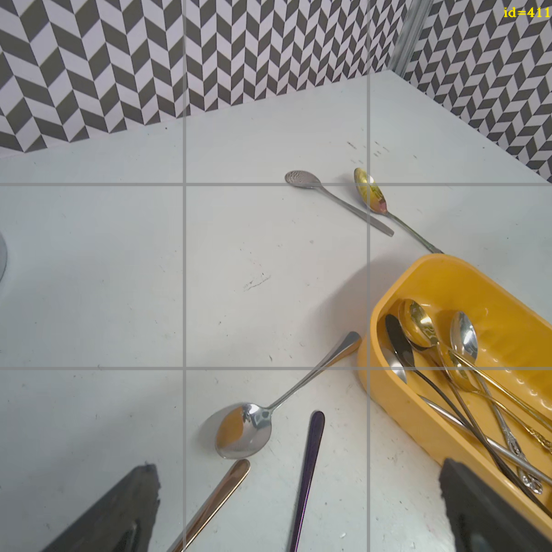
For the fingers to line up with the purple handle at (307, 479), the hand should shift 1.7 centimetres to the right.
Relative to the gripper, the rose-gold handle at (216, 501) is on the left.
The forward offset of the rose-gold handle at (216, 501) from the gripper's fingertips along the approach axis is 7.8 centimetres.
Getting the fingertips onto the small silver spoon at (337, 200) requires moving 7.5 centimetres to the right, 0.4 centimetres up and 38.4 centimetres forward.
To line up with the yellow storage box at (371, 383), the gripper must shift right.
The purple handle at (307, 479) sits 24.5 centimetres from the camera.
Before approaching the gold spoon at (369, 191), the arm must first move 11.9 centimetres to the right and 1.6 centimetres up.
